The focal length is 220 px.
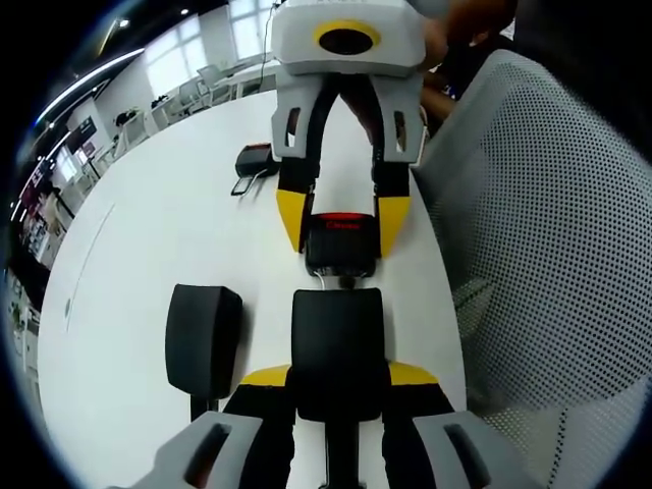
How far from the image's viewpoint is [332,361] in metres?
0.10

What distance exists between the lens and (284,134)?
12.9cm

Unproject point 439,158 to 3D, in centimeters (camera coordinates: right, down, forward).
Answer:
(11.3, -11.1, 20.0)

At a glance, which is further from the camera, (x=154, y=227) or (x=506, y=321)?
(x=154, y=227)

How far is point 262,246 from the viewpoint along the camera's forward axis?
0.569 ft

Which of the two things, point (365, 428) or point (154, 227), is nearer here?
point (365, 428)

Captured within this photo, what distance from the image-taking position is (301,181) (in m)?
0.14

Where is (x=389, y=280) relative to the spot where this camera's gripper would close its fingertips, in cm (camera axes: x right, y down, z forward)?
(3.5, -4.4, 3.9)

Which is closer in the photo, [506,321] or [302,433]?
[302,433]

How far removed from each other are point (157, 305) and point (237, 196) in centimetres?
13.9

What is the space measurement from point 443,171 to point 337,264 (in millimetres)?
161

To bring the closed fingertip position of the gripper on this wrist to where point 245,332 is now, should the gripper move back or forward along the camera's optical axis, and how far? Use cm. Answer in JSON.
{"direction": "forward", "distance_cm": 2.2}

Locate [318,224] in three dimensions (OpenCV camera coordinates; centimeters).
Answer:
(-1.3, -2.5, 15.3)

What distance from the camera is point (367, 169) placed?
0.22m

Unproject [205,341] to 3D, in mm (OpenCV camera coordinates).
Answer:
(-79, 49, 108)

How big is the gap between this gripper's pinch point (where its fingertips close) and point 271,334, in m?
0.05

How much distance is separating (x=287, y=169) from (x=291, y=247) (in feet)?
0.20

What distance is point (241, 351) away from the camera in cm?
13.0

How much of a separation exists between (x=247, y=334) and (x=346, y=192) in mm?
153

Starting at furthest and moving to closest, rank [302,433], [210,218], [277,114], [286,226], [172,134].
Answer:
[172,134] → [210,218] → [286,226] → [277,114] → [302,433]

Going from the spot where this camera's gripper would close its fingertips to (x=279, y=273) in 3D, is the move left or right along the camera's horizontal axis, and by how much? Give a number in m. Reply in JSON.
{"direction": "left", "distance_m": 0.046}

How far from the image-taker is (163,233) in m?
0.19

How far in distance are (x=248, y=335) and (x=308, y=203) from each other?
0.340 ft

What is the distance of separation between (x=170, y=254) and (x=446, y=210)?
28.9 cm

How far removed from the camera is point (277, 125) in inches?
4.98

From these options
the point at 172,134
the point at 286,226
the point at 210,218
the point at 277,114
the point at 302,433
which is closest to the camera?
the point at 302,433

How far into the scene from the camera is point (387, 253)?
161mm
